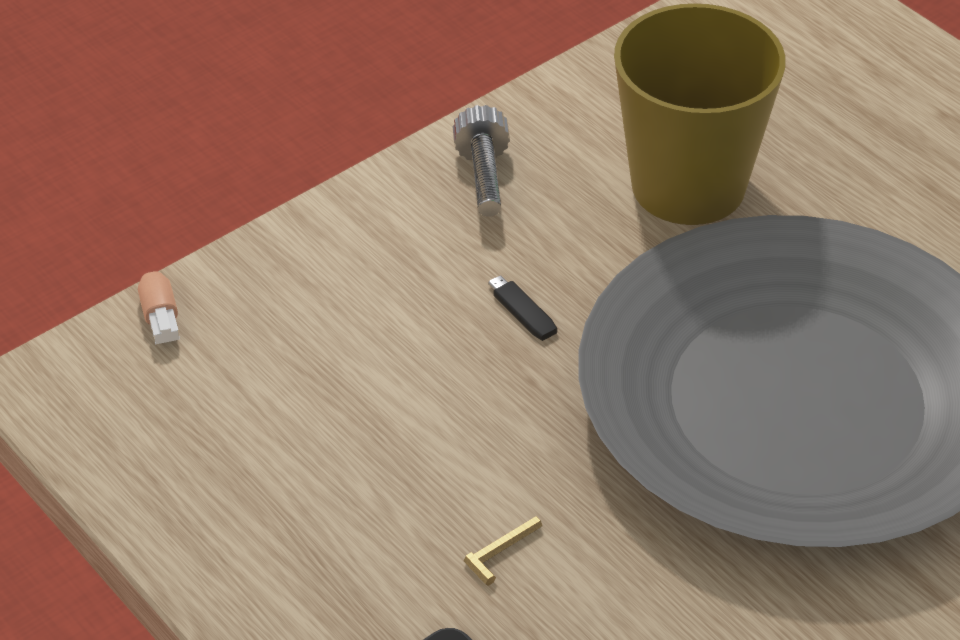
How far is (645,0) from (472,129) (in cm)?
136.1

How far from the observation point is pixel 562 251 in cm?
107.6

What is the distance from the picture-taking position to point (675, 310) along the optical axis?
1.034 metres

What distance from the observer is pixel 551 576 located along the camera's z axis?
36.93 inches

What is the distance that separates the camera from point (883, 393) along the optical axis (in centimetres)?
100.5

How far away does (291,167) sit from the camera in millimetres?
2239

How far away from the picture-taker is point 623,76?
1038mm

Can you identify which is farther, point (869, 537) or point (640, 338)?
point (640, 338)

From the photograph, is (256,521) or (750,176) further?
(750,176)

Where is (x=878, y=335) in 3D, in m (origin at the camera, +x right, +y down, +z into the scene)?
(0.189, 0.007, 1.030)

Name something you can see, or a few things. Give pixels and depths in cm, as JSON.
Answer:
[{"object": "bolt", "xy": [483, 148], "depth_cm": 110.0}, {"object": "plug", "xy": [523, 308], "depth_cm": 104.2}]

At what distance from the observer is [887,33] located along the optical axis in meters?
1.193

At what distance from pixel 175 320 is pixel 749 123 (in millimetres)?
289

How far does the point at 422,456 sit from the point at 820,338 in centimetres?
20.0

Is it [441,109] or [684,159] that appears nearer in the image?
[684,159]

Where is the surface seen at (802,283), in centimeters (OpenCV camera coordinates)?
(15.6, -1.8, 104.8)

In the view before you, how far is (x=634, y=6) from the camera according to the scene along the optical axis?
2.421 metres

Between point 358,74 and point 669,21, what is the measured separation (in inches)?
50.79
